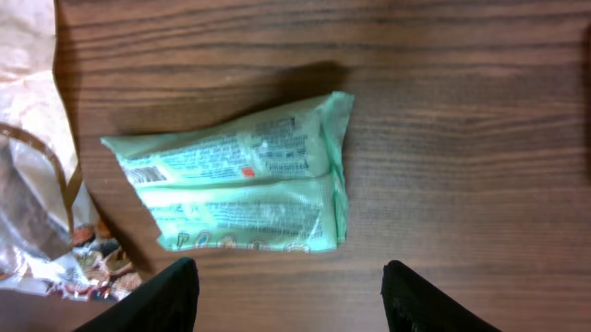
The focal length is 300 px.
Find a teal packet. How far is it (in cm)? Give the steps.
Pixel: (236, 183)
Edges: (228, 122), (253, 248)
Size in the image = √((253 - 228)² + (248 - 122)²) = 128 px
Real size ≈ 6.3 cm
Distance = focal length × real size / size in the image = 300 × 6.3 / 128 = 14.8 cm
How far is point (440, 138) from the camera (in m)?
0.14
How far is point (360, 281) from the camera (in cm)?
19.6
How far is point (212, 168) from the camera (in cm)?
13.7
